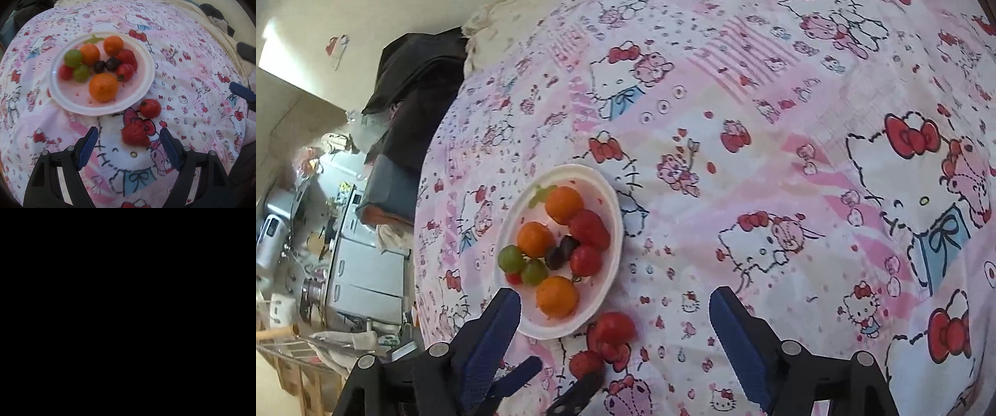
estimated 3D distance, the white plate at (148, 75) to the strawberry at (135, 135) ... 0.104 m
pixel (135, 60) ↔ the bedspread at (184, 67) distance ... 0.125 m
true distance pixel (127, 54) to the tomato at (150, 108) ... 0.108 m
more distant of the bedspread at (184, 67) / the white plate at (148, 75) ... The bedspread
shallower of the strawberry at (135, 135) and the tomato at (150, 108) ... The strawberry
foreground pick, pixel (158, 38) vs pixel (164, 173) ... Pixel (164, 173)
